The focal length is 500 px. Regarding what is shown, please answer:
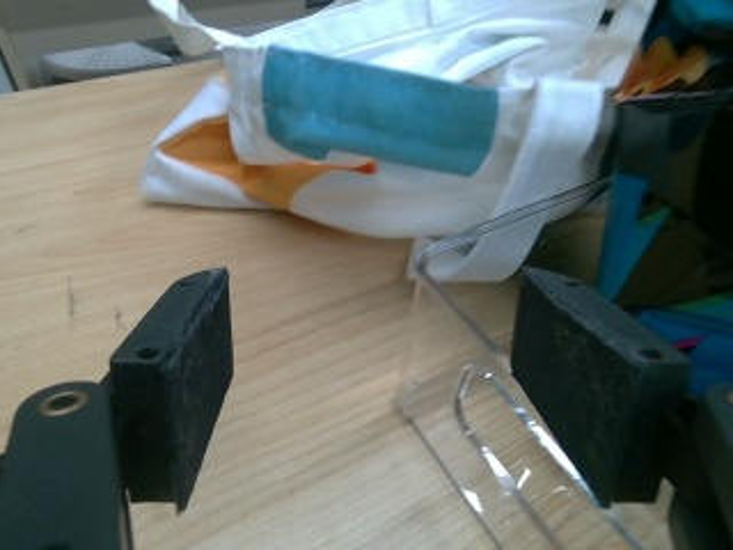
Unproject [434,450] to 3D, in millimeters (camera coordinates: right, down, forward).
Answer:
(26, 68, 197)

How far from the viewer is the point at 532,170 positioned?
17.6 cm

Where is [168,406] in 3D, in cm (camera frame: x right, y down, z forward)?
(-2.8, 1.8, 6.7)

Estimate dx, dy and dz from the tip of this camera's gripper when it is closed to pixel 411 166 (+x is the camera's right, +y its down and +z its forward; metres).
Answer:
(0.018, -0.050, 0.082)

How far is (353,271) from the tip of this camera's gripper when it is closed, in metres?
0.153

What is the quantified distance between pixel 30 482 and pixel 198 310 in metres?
0.037

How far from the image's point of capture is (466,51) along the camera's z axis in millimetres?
374

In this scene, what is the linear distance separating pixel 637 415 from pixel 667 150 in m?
0.124

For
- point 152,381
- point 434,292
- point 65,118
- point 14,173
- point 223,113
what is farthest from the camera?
point 65,118

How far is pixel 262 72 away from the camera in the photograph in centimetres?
19.3

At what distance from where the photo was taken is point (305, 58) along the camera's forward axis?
0.614 ft

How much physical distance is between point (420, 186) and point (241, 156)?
0.313 feet

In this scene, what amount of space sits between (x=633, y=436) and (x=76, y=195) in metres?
0.322

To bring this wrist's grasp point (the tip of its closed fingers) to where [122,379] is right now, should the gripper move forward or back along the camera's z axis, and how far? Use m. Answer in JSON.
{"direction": "back", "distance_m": 0.048}

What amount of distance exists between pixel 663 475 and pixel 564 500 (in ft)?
0.439

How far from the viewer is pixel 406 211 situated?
232 millimetres

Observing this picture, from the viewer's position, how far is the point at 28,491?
0.161 ft

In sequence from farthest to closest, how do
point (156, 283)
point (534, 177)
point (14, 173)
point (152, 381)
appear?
point (14, 173)
point (156, 283)
point (534, 177)
point (152, 381)

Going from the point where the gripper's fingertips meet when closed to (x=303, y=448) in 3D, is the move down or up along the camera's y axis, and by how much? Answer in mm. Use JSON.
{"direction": "down", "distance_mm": 60}

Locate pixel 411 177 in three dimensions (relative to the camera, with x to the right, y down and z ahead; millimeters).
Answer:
(18, -41, 210)

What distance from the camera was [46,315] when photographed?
22.8 centimetres

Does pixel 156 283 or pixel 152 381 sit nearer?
pixel 152 381

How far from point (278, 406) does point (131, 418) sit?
0.465ft

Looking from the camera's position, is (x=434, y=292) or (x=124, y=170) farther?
(x=124, y=170)

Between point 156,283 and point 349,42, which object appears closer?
point 156,283

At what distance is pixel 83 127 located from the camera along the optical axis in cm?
35.9

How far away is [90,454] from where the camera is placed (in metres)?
0.054
